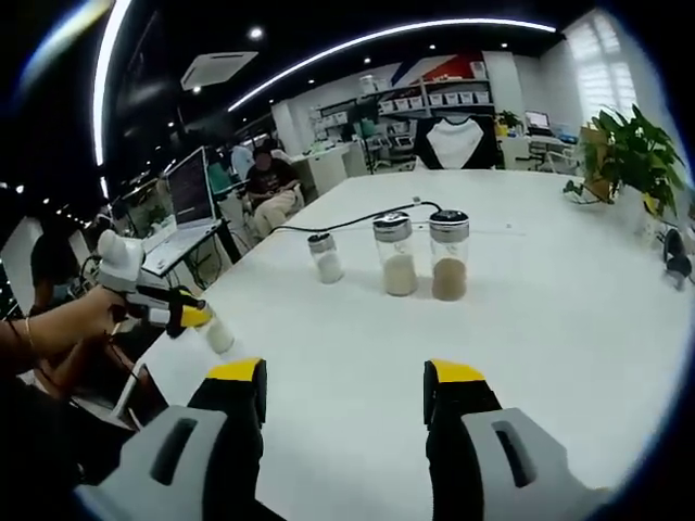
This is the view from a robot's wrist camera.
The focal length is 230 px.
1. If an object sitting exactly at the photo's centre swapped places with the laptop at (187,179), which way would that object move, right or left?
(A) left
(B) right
A
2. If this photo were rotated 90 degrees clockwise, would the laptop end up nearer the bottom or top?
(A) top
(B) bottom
A
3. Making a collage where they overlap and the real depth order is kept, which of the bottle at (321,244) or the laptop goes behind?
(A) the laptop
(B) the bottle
A
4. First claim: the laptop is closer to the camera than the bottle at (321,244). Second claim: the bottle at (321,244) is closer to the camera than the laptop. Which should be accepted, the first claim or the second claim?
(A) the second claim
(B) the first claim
A
